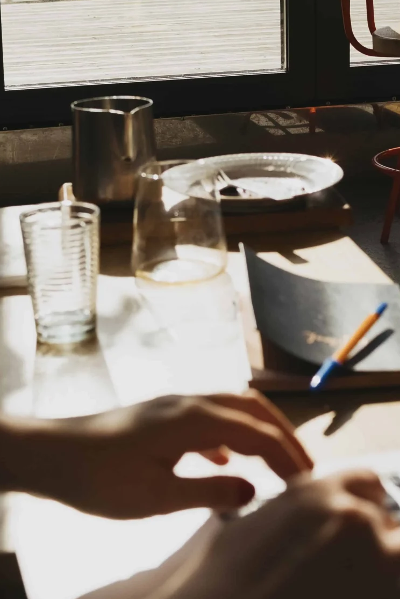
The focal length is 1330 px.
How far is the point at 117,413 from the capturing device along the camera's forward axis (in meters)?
0.82

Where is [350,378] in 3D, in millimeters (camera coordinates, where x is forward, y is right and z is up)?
(1064, 120, -63)

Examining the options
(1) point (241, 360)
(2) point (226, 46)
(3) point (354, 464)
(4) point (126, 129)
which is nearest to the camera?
(3) point (354, 464)

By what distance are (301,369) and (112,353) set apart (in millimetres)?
175

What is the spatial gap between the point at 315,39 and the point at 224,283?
2704 millimetres

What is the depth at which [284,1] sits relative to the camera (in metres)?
3.76

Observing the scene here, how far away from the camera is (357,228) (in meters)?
3.52

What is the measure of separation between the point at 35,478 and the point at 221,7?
3.08 meters

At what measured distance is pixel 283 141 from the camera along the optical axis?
151 inches

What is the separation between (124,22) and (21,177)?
0.53m

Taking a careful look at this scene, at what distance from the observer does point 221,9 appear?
376cm

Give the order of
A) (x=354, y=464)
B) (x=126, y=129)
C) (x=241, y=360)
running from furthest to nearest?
(x=126, y=129), (x=241, y=360), (x=354, y=464)

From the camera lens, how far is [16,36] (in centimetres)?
361

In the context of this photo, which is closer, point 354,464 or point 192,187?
point 354,464

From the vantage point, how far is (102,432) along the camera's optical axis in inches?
32.1

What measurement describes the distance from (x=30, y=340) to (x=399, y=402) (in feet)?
1.15

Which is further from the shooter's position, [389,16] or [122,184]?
[389,16]

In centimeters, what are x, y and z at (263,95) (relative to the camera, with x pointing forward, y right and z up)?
(379, 18, 59)

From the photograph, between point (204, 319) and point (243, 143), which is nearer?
point (204, 319)

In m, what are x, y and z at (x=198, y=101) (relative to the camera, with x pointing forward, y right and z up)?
(3.76, -0.01, 0.57)

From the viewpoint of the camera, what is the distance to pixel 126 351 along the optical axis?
45.8 inches

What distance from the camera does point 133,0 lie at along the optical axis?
12.2ft

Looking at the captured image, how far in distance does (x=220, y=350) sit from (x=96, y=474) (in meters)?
0.34
